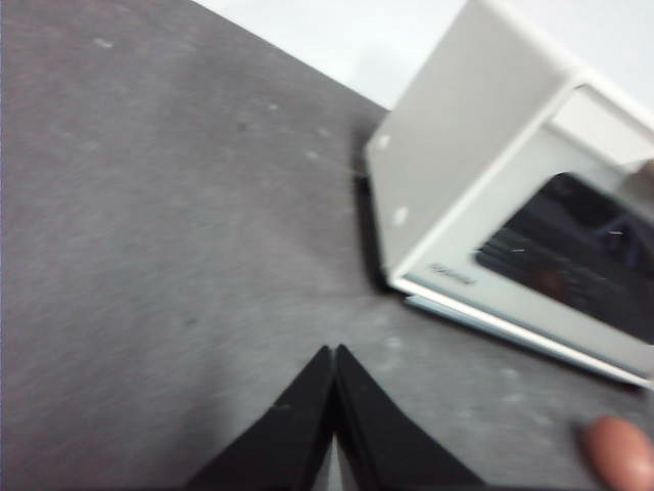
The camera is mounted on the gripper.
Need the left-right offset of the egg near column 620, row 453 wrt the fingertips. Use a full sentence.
Measured sideways from the fingers, the position of the egg near column 620, row 453 is 21.4 cm to the right.
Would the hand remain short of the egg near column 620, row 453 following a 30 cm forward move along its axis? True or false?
false
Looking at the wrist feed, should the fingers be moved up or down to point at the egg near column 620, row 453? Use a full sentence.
From the wrist cam's viewpoint, getting the tool on the egg near column 620, row 453 means going down.
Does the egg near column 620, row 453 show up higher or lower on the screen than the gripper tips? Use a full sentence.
The egg near column 620, row 453 is lower in the image.
